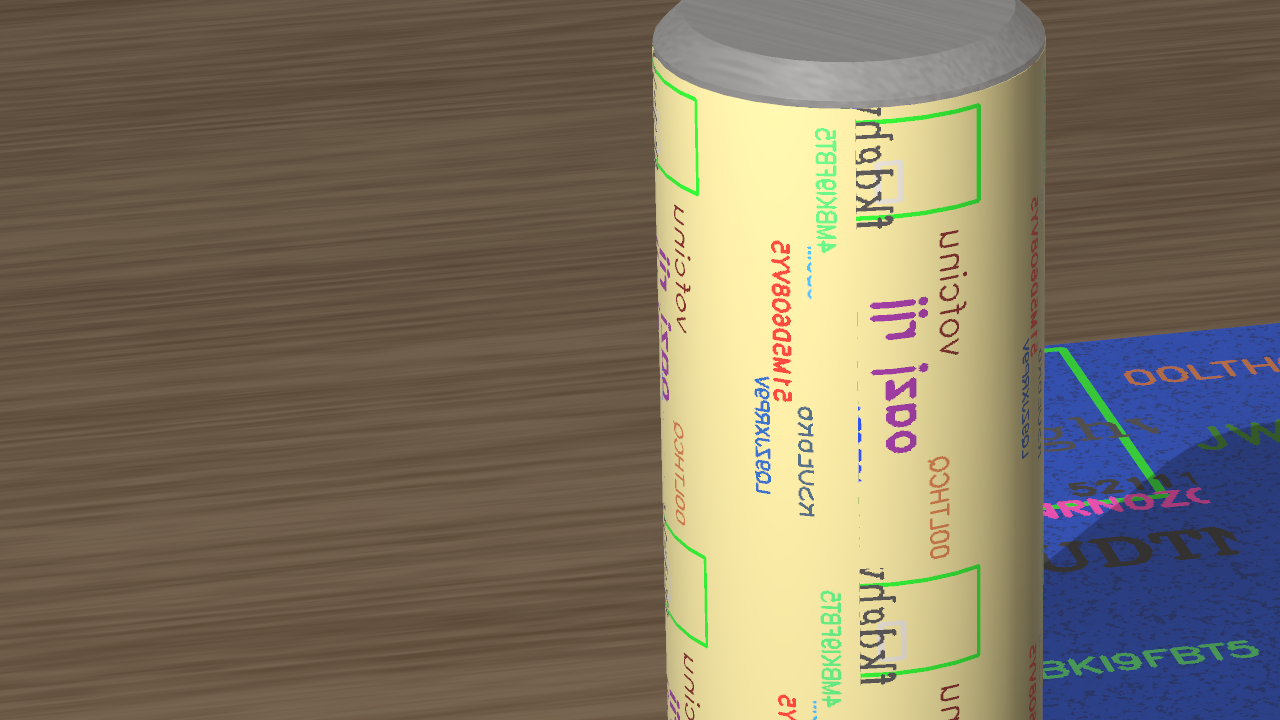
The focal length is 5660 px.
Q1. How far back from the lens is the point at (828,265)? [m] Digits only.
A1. 0.75

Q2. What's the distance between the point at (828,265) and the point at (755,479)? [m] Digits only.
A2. 0.03

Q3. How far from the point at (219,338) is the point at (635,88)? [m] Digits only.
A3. 0.41

